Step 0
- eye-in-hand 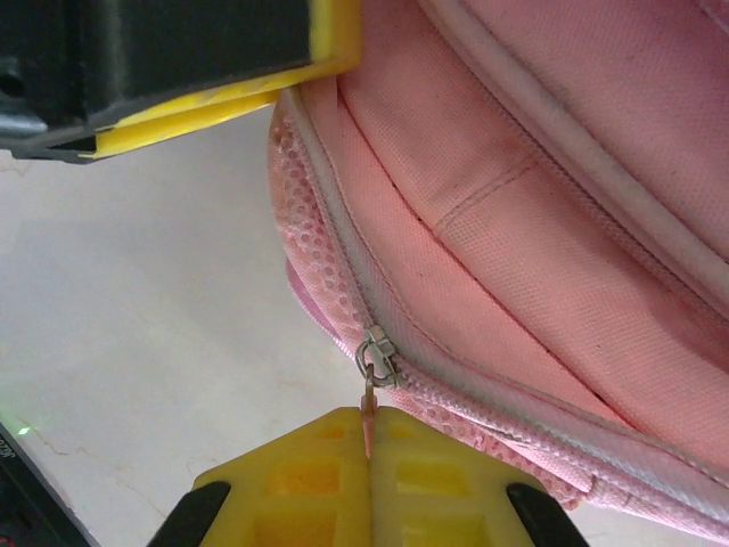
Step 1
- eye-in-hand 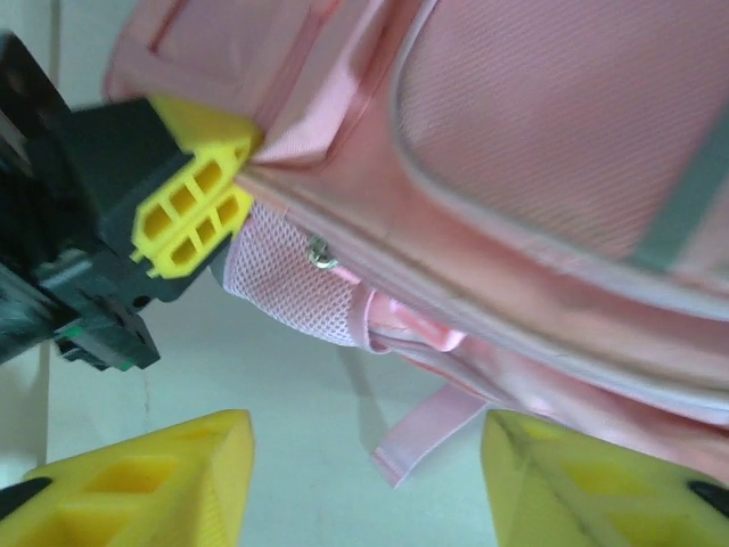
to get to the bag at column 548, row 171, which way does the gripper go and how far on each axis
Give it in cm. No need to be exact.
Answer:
5 to the right, then 4 up, then 7 forward
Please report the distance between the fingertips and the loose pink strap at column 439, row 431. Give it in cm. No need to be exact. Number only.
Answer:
20
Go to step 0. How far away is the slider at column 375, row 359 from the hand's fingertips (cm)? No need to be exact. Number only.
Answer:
2
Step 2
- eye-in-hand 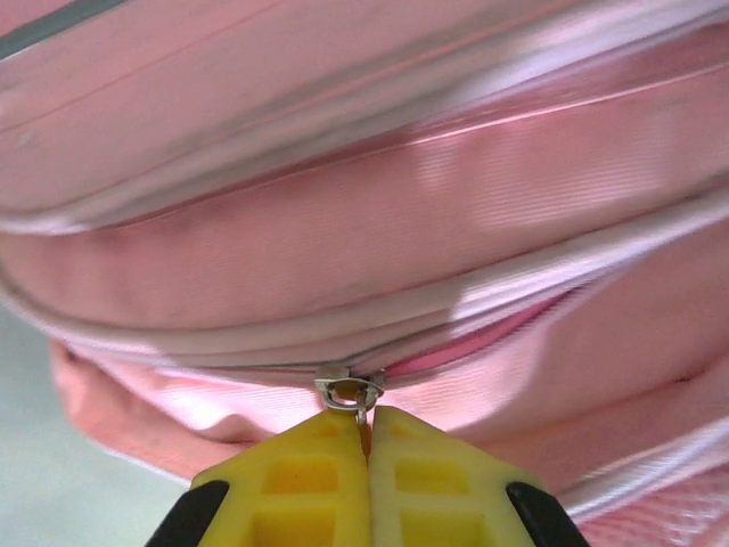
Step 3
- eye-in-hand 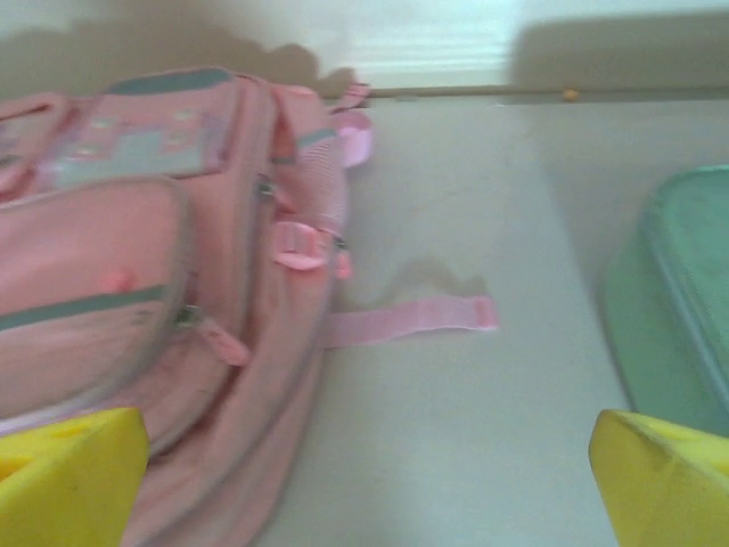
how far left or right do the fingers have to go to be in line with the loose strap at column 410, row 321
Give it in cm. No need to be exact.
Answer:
3 to the right
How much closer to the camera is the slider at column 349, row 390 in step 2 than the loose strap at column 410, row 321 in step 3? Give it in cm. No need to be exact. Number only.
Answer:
23
